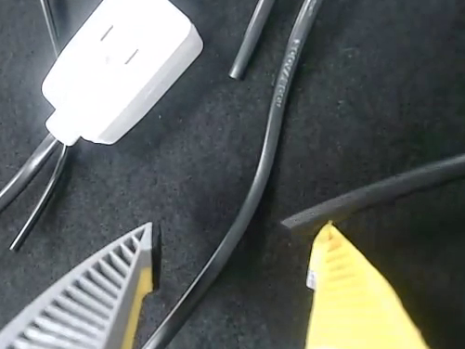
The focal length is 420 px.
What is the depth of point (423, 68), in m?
0.12
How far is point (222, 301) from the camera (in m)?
0.14
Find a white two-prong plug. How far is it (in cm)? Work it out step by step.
Location: (136, 45)
Edge pixels: (55, 137), (171, 3)
Span in the image = √((171 - 55)² + (137 - 3)²) = 177 px
True span ≈ 5.6 cm
Distance from the camera = focal length · true span / span in the image = 420 · 5.6 / 177 = 13.3 cm
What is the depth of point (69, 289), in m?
0.10
